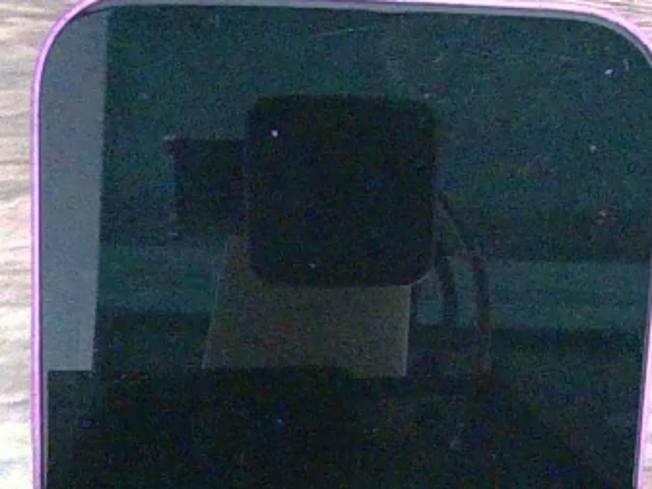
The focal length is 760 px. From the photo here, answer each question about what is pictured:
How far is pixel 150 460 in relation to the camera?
0.269 ft

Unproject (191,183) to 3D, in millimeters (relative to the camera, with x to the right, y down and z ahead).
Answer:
(-14, -6, 79)

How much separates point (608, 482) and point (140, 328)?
0.182 feet

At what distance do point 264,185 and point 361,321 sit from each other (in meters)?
0.017

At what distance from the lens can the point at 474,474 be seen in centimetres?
8.4

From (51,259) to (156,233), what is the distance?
12 mm

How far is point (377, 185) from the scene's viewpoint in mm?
79

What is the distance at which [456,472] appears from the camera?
0.273 feet

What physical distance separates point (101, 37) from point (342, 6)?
0.080 feet

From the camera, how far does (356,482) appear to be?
82 mm

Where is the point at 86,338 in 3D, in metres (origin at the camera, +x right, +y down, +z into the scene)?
(-0.026, 0.010, 0.081)

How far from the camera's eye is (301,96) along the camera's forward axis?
7.8cm

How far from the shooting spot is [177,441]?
0.082 meters

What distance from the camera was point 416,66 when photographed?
3.07 inches

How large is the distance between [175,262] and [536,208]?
39 mm

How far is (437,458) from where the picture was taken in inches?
3.26

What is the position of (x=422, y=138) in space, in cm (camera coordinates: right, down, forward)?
(1.0, -1.1, 7.9)
